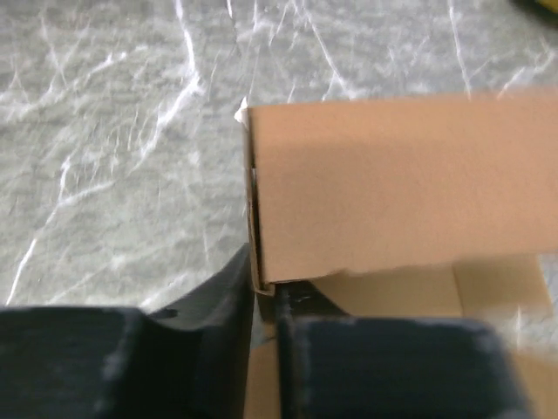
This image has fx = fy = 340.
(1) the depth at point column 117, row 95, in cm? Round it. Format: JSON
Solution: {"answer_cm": 21}
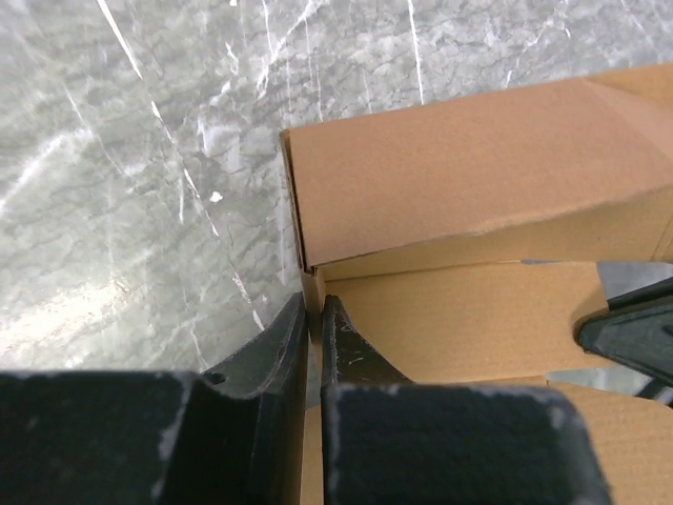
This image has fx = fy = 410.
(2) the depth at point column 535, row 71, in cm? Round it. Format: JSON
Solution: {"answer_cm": 33}
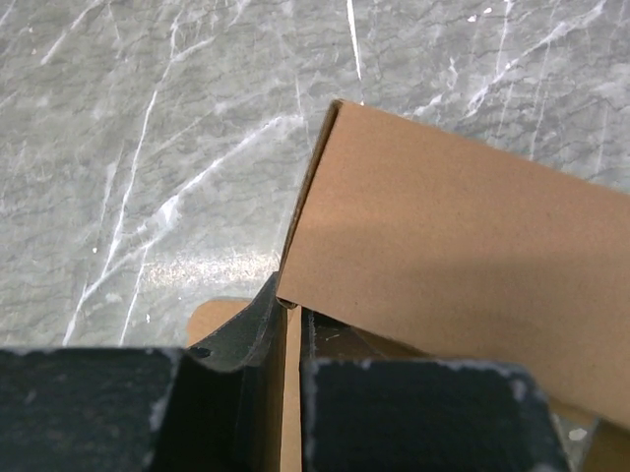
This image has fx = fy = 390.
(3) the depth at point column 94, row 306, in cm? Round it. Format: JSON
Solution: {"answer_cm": 21}
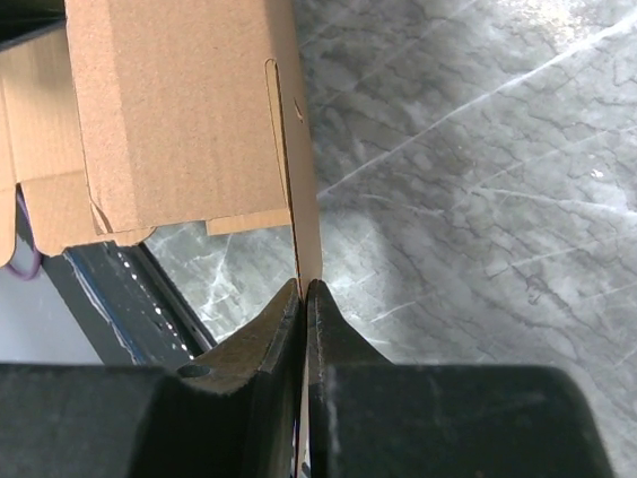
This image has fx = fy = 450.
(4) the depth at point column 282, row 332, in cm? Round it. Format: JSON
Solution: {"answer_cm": 10}
